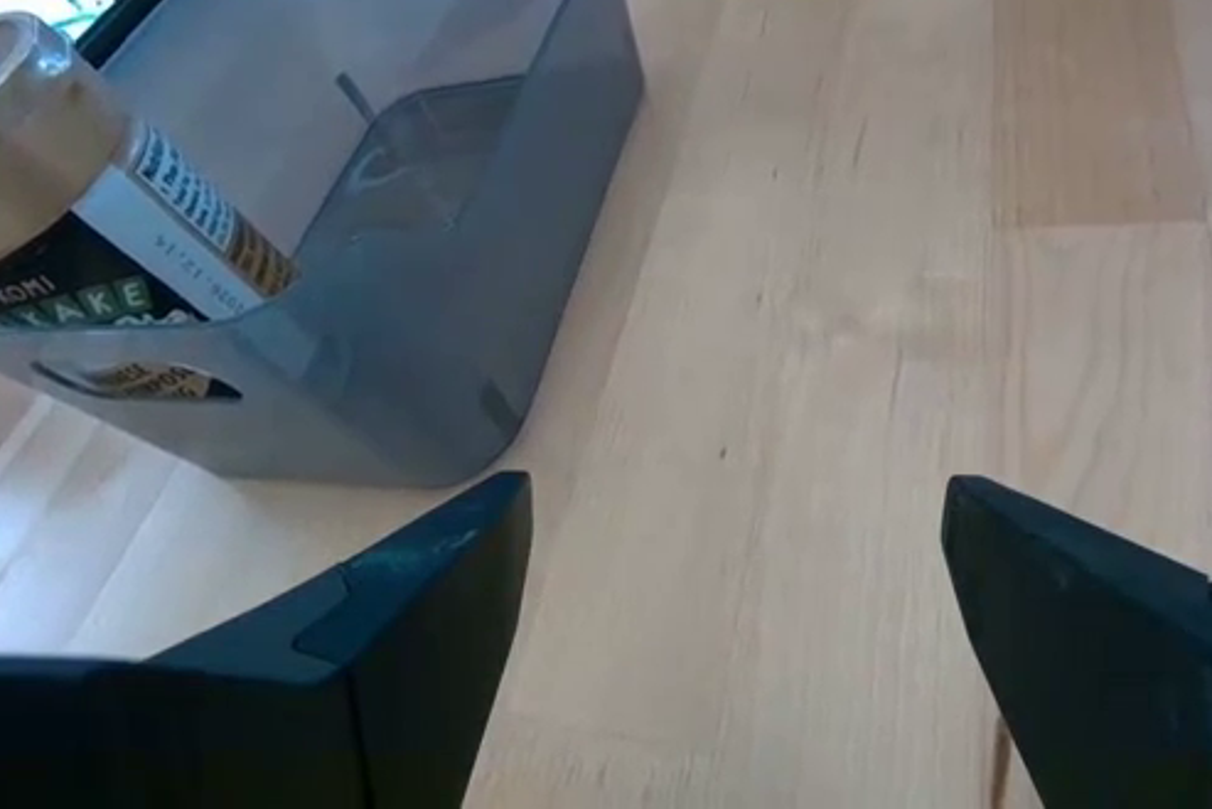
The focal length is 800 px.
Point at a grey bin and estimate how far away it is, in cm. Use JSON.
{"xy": [399, 97], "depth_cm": 32.7}
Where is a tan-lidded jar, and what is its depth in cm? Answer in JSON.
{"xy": [28, 195], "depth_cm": 15.9}
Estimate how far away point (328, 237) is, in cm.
28.8
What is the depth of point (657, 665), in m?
0.167
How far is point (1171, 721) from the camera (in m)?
0.063
